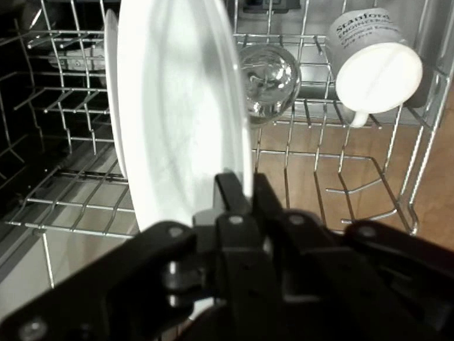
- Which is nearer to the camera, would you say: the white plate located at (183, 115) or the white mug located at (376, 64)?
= white plate
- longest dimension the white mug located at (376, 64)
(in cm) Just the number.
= 11.9
